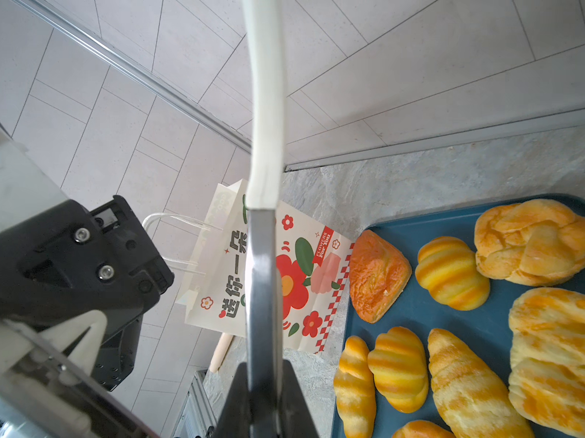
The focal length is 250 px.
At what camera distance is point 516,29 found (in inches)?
12.12

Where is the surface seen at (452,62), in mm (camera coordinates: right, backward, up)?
(198, -361, 184)

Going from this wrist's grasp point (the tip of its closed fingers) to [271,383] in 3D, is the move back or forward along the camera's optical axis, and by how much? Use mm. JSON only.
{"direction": "back", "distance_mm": 23}

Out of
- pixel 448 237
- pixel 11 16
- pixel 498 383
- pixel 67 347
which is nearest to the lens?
pixel 67 347

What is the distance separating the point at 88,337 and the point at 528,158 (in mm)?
473

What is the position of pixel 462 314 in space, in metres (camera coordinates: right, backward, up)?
(0.204, -0.329, -0.111)

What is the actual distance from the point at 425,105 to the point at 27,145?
33.46 inches

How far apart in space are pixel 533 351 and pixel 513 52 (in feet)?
0.977

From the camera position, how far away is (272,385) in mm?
67

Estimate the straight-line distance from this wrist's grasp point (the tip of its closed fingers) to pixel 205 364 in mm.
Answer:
882

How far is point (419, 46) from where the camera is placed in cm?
35.4

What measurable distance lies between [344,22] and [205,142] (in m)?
0.520

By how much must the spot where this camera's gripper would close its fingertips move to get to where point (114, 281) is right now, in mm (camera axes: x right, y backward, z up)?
(-77, -24, 27)

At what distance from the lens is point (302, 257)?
1.372 ft

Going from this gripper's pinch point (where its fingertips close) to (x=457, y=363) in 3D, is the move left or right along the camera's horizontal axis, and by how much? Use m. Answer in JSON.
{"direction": "right", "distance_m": 0.187}

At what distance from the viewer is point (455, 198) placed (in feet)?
1.314

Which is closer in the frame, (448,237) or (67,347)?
(67,347)

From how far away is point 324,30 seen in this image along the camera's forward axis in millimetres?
375

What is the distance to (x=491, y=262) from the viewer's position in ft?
0.968

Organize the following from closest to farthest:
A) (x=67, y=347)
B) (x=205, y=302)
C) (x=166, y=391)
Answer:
(x=67, y=347), (x=205, y=302), (x=166, y=391)

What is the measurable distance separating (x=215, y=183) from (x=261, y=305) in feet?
2.521

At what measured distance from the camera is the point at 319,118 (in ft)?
1.866

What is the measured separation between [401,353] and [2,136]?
409mm

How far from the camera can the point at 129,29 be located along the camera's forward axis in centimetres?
50.3

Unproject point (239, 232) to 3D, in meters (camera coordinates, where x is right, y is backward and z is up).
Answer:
(-0.079, -0.350, -0.020)

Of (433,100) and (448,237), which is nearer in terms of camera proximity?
(448,237)
